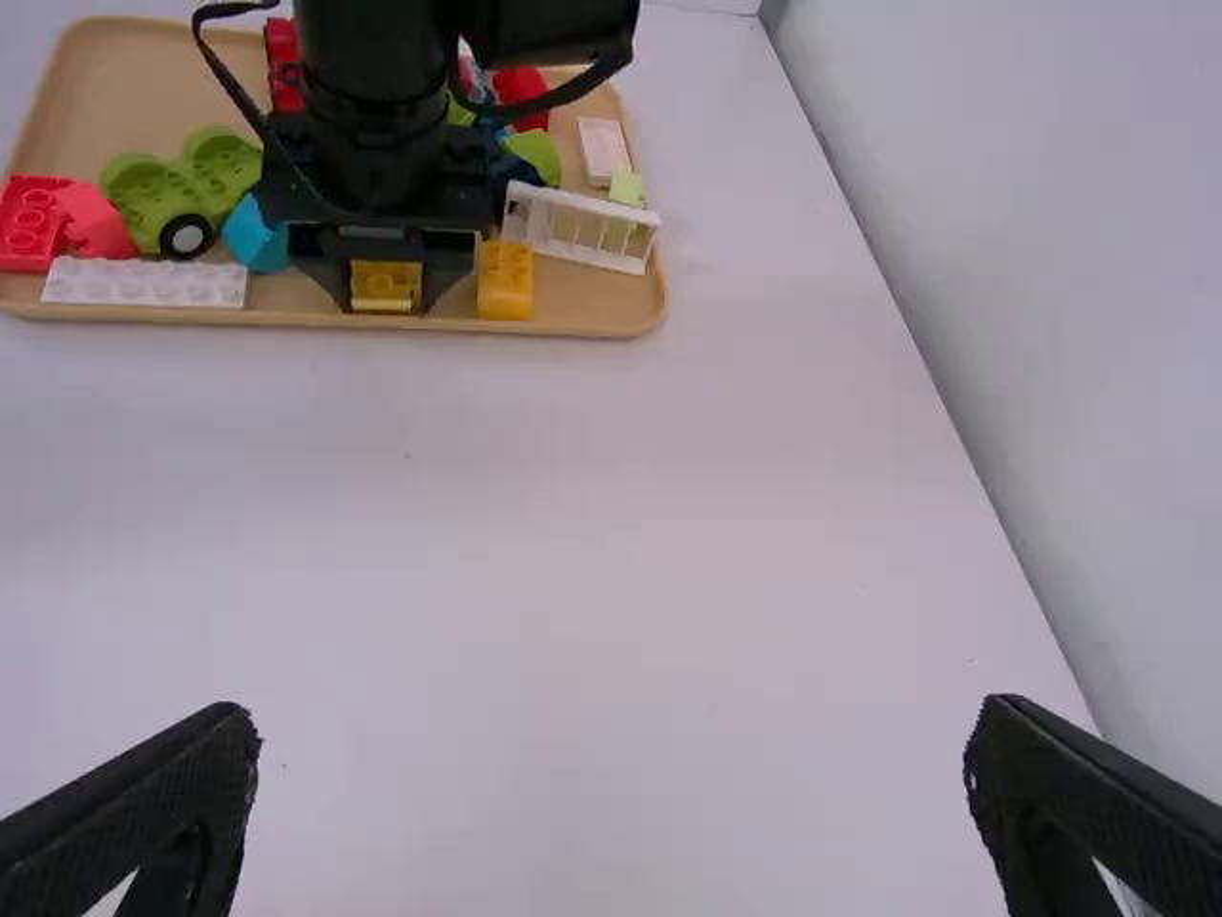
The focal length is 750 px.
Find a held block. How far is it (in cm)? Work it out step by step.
Location: (388, 287)
Edge pixels: (350, 287), (421, 287)
Size in the image = 421 − 350 = 71 px
Actual size ≈ 3.8 cm
Distance from the camera = focal length × actual size / size in the image = 750 × 3.8 / 71 = 40.1 cm
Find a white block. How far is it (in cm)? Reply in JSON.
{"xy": [142, 283], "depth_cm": 39.4}
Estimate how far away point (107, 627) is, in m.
0.318
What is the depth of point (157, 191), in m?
0.414
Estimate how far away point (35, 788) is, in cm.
28.3
